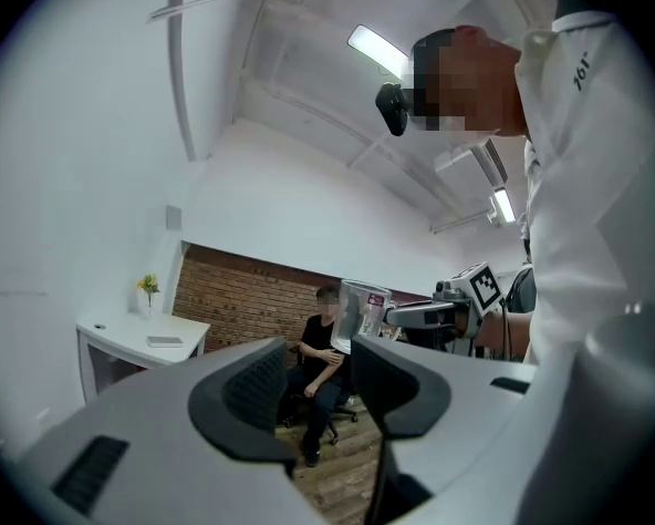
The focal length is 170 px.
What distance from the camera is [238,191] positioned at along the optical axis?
1.40 m

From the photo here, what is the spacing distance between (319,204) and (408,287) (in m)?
1.79

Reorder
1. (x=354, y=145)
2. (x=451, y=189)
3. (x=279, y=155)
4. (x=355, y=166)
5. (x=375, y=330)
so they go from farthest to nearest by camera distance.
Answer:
1. (x=451, y=189)
2. (x=355, y=166)
3. (x=354, y=145)
4. (x=279, y=155)
5. (x=375, y=330)

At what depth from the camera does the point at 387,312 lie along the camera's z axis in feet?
0.77

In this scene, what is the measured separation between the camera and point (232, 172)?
137.6 centimetres

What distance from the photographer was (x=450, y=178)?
210.1 cm

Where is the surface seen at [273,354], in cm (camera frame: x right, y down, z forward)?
(-3.3, 5.8, 9.3)

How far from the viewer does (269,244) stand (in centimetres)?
151.4

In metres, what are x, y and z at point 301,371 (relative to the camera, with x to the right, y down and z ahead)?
(-0.199, 0.862, 1.173)

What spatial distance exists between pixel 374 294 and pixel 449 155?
223.8cm

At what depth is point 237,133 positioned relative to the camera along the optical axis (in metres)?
1.40

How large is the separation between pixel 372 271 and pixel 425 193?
63.70 inches

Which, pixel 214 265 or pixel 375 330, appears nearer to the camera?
pixel 375 330

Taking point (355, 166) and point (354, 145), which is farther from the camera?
point (355, 166)

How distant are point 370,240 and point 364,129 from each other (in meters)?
1.37

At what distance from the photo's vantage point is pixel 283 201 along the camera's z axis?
161.2 centimetres

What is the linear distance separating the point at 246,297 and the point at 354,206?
1634mm

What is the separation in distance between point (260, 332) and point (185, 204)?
1340 millimetres

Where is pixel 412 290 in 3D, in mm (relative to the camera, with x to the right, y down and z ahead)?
(1321, 442, 2445)

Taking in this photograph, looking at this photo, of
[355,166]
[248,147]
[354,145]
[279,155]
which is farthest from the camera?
[355,166]

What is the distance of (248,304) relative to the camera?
1484 millimetres

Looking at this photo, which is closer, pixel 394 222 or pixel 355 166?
pixel 355 166

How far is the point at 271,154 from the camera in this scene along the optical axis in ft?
5.19
